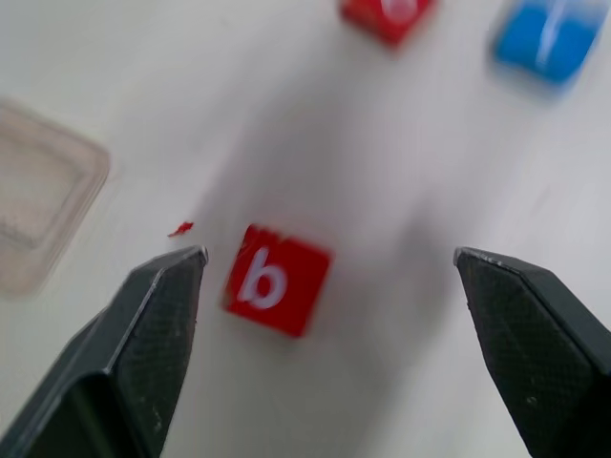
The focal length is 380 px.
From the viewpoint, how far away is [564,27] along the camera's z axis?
13.7cm

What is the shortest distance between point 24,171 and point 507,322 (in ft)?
0.549

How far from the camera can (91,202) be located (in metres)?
0.141

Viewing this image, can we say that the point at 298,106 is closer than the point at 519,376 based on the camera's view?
No

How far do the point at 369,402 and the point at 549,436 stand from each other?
6.2cm

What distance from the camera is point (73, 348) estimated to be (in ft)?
0.194

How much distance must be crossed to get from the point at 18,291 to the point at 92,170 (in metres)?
0.051

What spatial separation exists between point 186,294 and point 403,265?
76mm

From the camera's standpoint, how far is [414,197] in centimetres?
13.6

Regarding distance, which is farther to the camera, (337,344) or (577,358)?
(337,344)

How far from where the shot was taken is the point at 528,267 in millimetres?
77

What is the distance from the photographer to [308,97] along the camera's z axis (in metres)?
0.146

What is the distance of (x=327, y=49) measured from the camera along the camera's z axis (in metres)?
0.149

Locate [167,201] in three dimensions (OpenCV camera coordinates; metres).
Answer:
(-0.050, -0.010, 0.141)

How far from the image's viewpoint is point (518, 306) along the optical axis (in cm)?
7.4

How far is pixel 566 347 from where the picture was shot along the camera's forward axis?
2.42 inches

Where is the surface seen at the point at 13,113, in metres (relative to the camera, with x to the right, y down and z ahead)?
(-0.113, -0.046, 0.147)

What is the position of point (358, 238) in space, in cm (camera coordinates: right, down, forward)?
(2.0, 0.3, 13.2)

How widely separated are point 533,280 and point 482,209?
2.65 inches

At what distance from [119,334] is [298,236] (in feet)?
0.257
